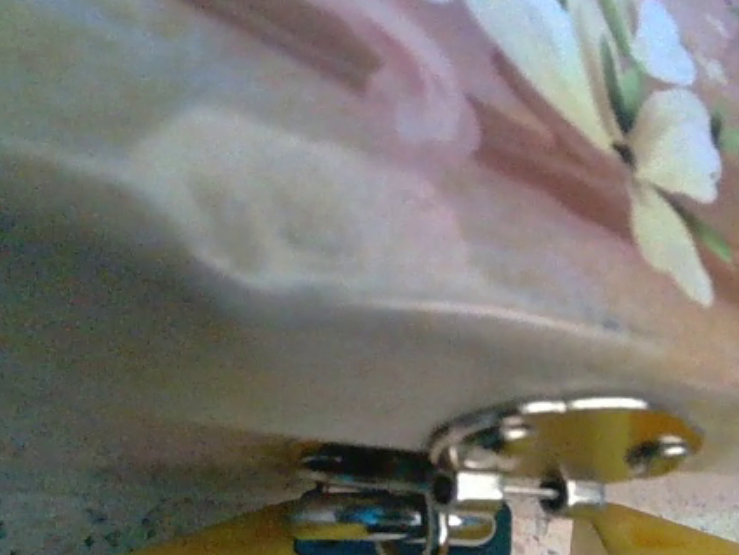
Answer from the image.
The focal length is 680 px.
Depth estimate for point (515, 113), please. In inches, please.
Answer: The depth of point (515, 113) is 1.6 inches.
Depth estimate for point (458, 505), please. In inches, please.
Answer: The depth of point (458, 505) is 1.7 inches.
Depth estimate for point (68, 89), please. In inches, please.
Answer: The depth of point (68, 89) is 1.0 inches.
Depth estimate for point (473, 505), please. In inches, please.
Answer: The depth of point (473, 505) is 1.8 inches.
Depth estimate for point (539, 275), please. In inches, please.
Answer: The depth of point (539, 275) is 1.4 inches.
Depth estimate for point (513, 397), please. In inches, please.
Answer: The depth of point (513, 397) is 1.5 inches.
